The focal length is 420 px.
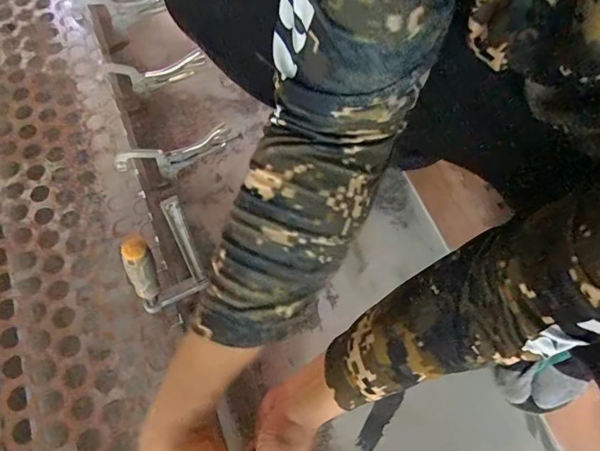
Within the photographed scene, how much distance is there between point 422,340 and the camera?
354 millimetres

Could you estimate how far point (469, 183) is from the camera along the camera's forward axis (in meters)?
0.625

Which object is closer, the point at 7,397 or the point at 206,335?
the point at 206,335

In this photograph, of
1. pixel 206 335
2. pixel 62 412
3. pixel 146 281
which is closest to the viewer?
pixel 206 335

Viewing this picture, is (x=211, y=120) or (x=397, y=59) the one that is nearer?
(x=397, y=59)

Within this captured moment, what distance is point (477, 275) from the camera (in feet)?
1.081

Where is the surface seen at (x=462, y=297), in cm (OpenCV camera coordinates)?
(13.1, 5.8, 33.6)

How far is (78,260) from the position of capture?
0.496 m

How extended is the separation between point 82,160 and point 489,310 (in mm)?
511

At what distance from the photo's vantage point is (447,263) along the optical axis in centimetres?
36.0

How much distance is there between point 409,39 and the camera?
0.810 ft

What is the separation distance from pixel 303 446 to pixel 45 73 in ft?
1.957

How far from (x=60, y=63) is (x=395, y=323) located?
1.934ft

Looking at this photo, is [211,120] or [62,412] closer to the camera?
[62,412]

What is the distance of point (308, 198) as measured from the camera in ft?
0.997

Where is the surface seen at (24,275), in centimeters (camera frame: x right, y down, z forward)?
(-32.3, 5.9, 49.0)

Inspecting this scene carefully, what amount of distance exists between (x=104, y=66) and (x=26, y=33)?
14.9 centimetres

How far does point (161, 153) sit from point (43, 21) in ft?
1.041

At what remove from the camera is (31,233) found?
1.670ft

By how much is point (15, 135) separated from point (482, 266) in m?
0.597

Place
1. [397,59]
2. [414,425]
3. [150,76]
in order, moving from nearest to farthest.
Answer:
[397,59] < [414,425] < [150,76]

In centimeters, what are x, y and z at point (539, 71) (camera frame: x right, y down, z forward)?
(15.5, -9.9, 27.0)

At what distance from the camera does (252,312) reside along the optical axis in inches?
11.84
